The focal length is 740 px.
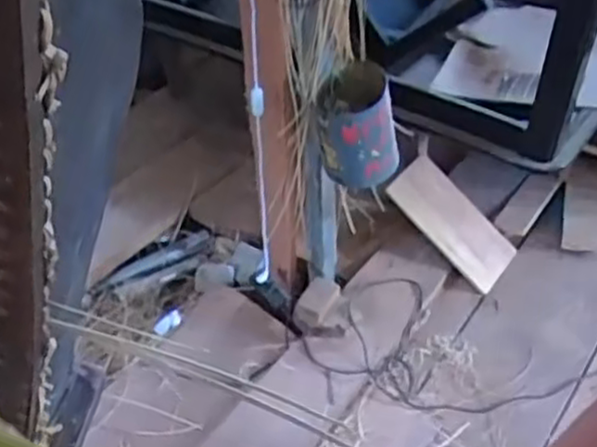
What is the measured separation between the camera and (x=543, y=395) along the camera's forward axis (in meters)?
1.612

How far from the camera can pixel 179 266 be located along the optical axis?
2102 millimetres

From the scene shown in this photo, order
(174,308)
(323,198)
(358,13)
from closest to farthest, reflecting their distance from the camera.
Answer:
(358,13), (323,198), (174,308)

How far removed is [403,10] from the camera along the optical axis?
2160 mm

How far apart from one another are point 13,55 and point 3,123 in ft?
0.117

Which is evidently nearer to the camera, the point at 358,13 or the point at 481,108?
the point at 358,13

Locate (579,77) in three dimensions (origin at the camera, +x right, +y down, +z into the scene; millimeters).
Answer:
(658, -343, 1697)

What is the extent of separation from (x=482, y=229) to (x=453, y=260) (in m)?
0.121

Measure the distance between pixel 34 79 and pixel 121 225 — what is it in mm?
1858

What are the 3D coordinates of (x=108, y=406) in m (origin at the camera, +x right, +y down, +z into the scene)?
(-0.407, 0.395, 1.614)

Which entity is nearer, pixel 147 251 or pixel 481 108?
pixel 481 108

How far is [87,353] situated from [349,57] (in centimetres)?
100.2

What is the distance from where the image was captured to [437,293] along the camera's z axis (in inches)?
72.44

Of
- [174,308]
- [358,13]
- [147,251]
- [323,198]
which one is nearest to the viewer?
[358,13]

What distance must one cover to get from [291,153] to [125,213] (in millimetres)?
694

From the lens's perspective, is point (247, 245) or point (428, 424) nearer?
point (428, 424)

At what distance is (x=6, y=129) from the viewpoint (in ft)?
0.910

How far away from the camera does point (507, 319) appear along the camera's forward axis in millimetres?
1760

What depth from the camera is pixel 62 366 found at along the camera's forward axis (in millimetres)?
542

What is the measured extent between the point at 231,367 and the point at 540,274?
79.2 centimetres

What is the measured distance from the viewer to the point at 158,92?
270.4 cm

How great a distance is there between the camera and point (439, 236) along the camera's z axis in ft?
6.146

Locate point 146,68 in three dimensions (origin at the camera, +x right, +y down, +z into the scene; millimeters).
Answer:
(-530, -547, 2637)
